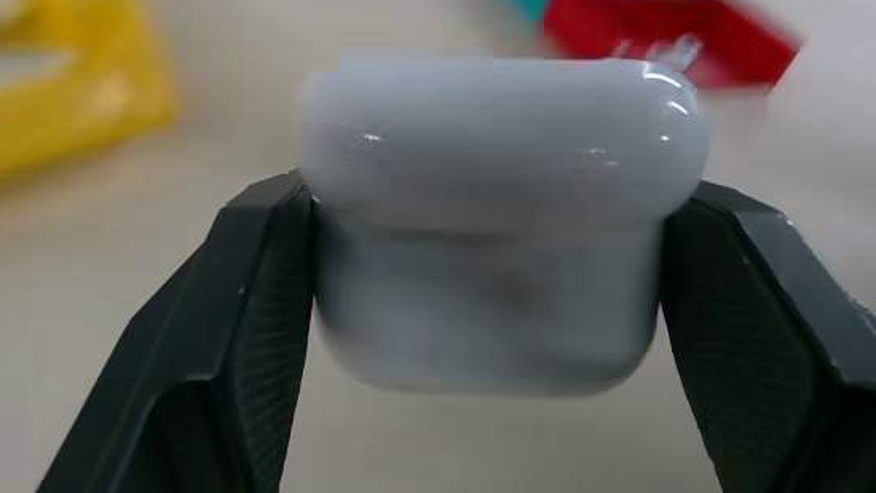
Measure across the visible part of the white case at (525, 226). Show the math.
Physical size ~ 4.5 cm
Opposite edges: (322, 224), (662, 228)
Size in the image = sqrt((662 - 322)**2 + (228 - 224)**2) = 340 px
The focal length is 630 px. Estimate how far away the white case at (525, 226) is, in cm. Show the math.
Depth = focal length * physical size / size in the image = 630 * 4.5 / 340 = 8.3 cm
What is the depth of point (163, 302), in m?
0.065
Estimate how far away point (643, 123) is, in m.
0.075
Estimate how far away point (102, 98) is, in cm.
21.2
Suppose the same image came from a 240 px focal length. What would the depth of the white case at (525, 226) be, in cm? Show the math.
Depth = focal length * physical size / size in the image = 240 * 4.5 / 340 = 3.2 cm
